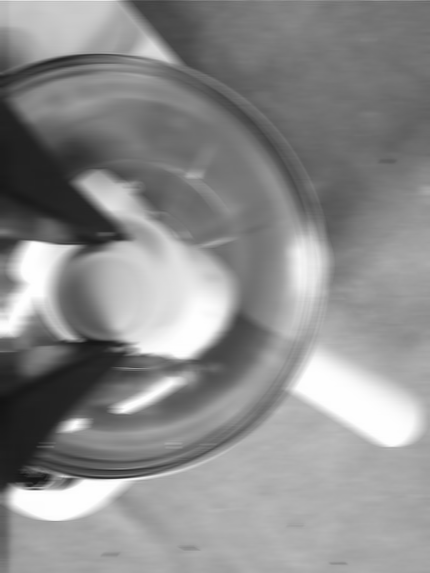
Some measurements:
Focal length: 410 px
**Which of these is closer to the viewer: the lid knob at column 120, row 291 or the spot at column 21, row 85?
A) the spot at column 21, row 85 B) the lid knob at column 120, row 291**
B

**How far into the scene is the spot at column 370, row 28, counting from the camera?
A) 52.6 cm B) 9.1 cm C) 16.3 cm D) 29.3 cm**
D

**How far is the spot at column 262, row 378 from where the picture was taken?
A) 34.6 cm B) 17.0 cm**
B

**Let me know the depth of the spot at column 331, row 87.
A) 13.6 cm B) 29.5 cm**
B

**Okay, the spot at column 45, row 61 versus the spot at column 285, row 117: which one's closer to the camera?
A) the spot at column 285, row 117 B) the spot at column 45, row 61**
B

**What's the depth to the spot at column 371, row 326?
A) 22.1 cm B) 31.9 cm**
B

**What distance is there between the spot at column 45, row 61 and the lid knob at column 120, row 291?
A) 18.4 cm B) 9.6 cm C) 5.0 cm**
B

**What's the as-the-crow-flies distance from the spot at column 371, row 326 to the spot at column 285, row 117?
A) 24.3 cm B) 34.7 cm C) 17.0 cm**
C

